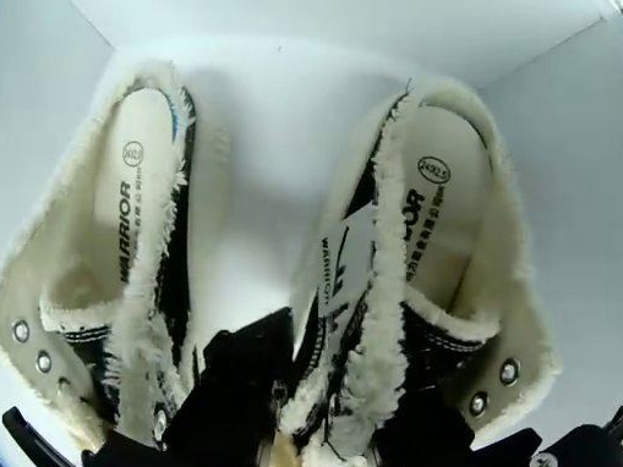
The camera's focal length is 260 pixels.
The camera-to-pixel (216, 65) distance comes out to 12.4 cm.
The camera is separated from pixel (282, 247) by 13.6 cm.
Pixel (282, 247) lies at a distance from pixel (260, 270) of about 1.7 cm.
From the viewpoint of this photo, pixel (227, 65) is 12.5 cm away.
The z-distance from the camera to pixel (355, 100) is 13.7 cm.
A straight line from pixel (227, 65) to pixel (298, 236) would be 11.2 cm long.
